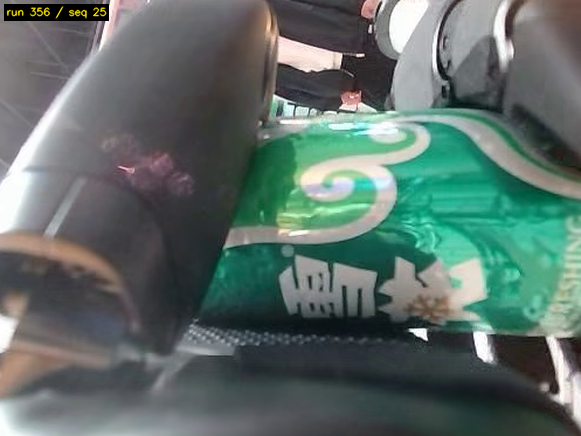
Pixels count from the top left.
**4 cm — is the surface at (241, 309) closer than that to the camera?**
Nope.

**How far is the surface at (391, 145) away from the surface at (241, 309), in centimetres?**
Straight line: 4 cm.

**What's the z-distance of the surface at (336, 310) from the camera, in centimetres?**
7 cm from the camera.

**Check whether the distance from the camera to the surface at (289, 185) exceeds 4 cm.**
Yep.

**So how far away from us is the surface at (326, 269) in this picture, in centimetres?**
Roughly 7 cm from the viewpoint.

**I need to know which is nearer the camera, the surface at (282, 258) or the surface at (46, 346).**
Closer: the surface at (46, 346)

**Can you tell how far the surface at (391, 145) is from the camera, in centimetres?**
Maybe 7 cm.

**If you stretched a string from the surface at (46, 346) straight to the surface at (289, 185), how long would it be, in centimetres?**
Around 5 cm, point to point.

